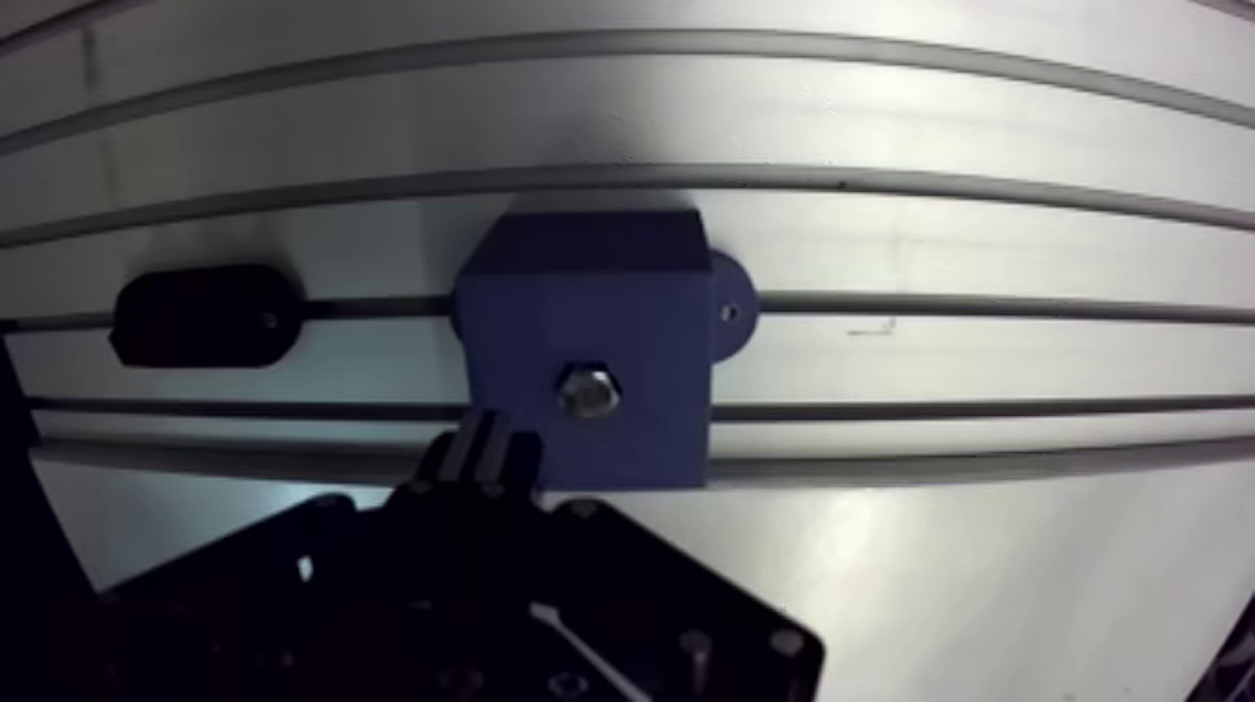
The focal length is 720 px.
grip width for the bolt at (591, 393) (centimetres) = 1.9
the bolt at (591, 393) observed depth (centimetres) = 21.2
